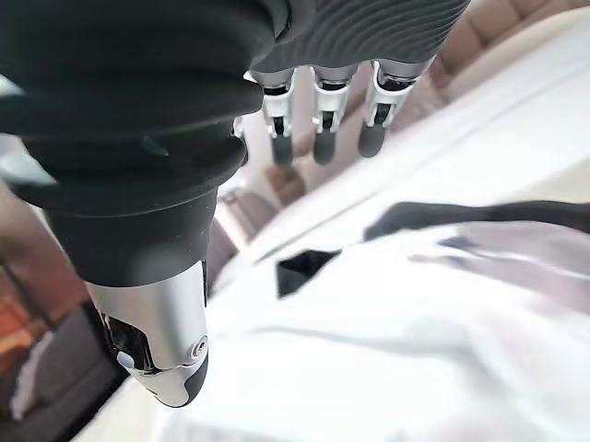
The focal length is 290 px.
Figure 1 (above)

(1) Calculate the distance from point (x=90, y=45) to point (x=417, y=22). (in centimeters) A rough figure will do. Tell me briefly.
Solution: About 8 cm apart.
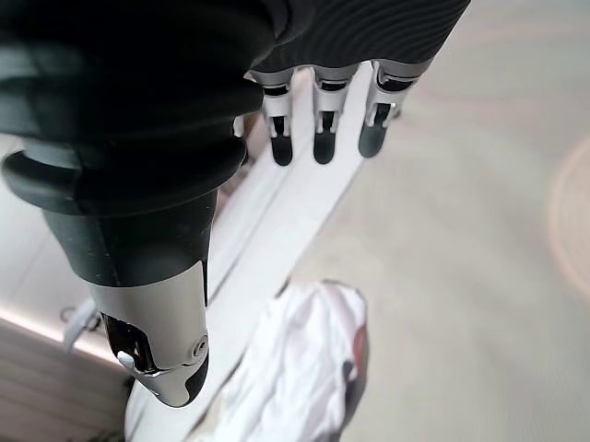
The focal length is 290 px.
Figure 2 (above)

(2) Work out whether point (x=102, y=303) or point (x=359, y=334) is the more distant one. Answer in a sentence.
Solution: Point (x=359, y=334) sits farther back.
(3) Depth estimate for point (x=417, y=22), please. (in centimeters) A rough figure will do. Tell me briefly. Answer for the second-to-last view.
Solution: Somewhere near 8 cm.
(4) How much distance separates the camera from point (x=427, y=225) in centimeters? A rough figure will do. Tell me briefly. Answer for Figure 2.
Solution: About 38 cm from the camera.
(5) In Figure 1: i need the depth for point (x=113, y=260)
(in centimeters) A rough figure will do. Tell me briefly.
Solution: 7 cm from the camera.
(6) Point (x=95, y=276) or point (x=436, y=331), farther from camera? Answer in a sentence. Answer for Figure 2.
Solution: It would be point (x=436, y=331).
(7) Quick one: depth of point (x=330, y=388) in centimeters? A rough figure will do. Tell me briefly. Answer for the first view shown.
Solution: Estimated at 17 cm.
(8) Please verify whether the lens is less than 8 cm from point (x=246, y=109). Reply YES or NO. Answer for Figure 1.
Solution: YES.
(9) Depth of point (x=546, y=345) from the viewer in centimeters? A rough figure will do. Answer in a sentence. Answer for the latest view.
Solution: I'd say 23 cm.
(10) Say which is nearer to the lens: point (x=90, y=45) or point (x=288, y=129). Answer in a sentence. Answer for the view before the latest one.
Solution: Point (x=90, y=45) is closer.
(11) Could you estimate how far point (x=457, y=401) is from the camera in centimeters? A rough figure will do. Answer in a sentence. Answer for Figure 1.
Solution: It's 13 cm away.
